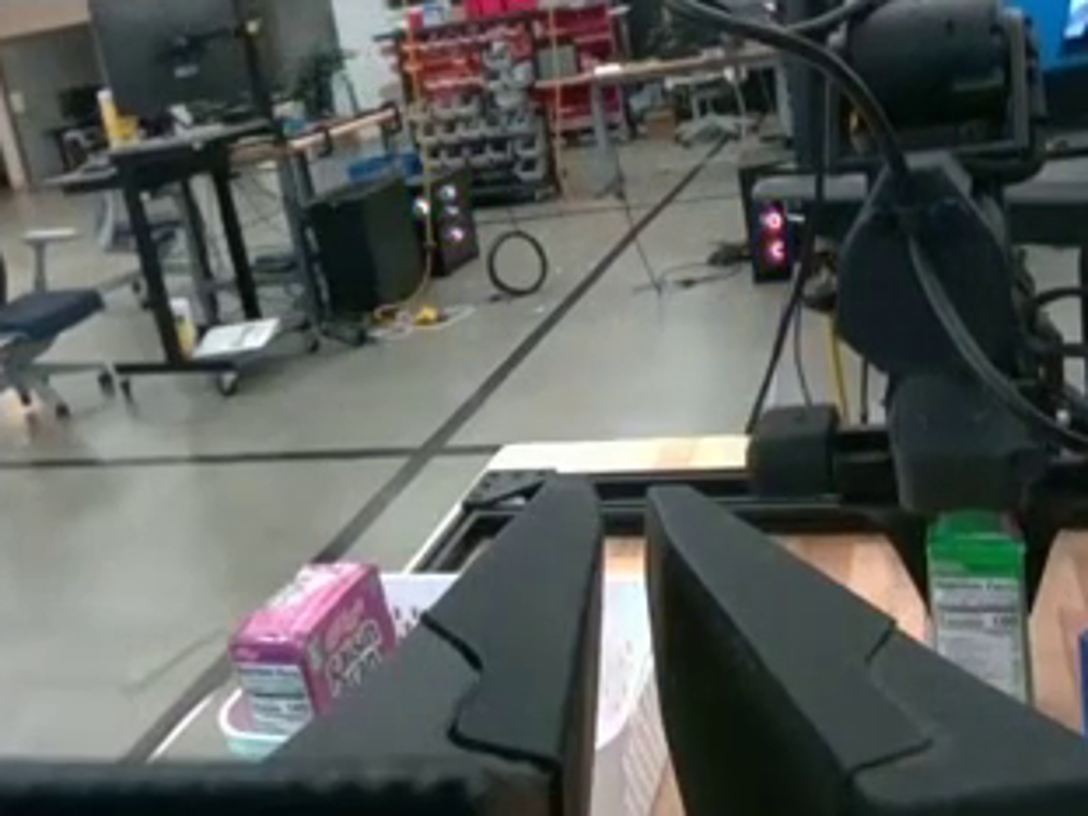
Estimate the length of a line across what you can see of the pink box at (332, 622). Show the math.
True size ≈ 7.5 cm
Endpoints: (249, 699), (379, 581)
Size in pixels = √((379 − 249)² + (699 − 581)²) = 176 px
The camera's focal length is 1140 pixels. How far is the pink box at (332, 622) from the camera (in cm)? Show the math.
Distance from the camera = focal length × true size / size in pixels = 1140 × 7.5 / 176 = 48.6 cm
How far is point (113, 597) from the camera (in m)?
2.37
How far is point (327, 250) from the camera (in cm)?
365.3
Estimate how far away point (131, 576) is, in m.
2.44
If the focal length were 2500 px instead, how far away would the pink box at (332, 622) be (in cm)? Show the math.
Distance from the camera = focal length × true size / size in pixels = 2500 × 7.5 / 176 = 106.5 cm
